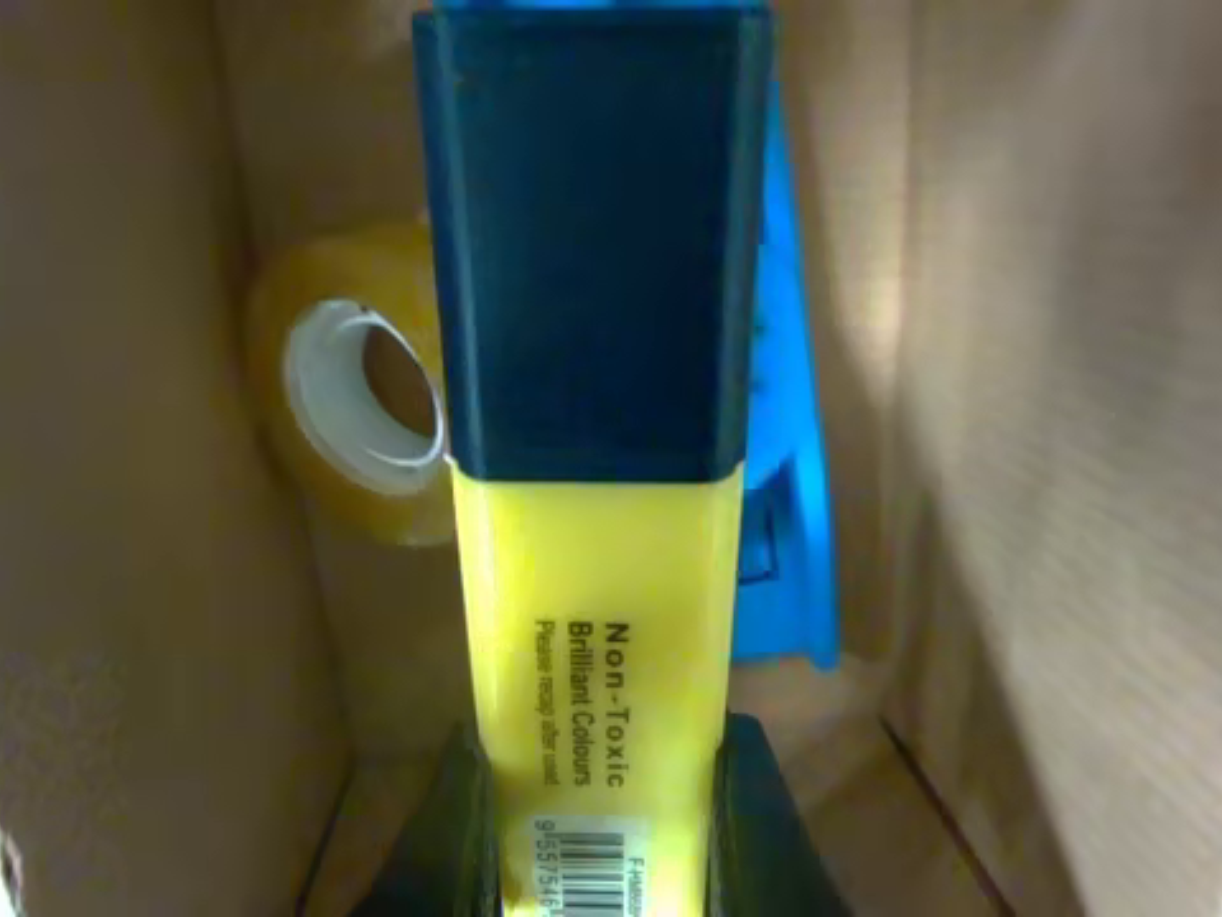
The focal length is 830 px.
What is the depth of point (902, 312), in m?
0.175
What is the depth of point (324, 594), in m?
0.185
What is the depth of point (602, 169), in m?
0.058
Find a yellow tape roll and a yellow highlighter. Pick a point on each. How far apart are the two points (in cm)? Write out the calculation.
Yellow tape roll: pixel (347, 291), depth ≈ 14.1 cm
Yellow highlighter: pixel (596, 105), depth ≈ 5.6 cm
Gap in the image plane ≈ 4.4 cm
Depth gap = 14.1 - 5.6 = 8.5 cm
Straight-line distance = √(gap in the image plane² + depth gap²) = √(4.4² + 8.5²) = 9.6 cm
